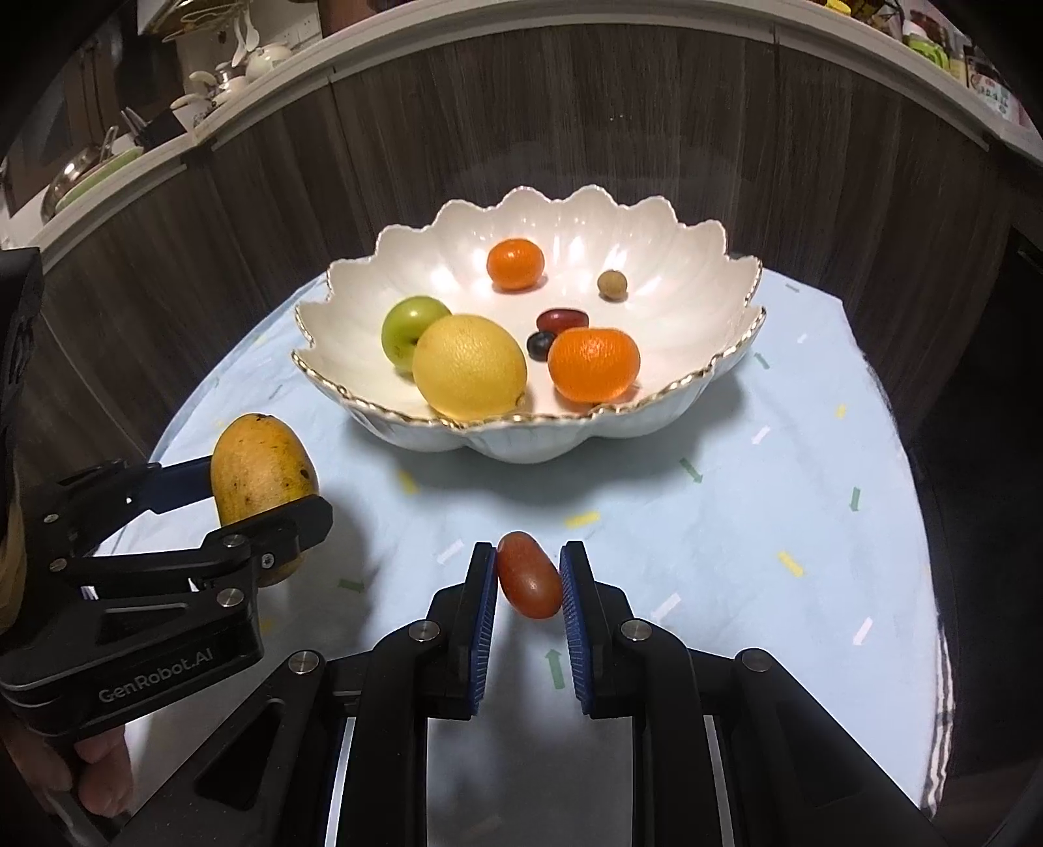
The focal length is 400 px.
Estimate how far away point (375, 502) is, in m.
0.19
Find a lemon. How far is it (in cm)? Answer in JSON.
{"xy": [469, 365], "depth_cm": 18.0}
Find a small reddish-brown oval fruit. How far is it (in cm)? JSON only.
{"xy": [530, 584], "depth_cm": 10.8}
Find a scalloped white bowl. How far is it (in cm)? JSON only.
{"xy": [690, 316], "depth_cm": 23.2}
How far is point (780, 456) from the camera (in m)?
0.18
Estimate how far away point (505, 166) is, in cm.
43.0
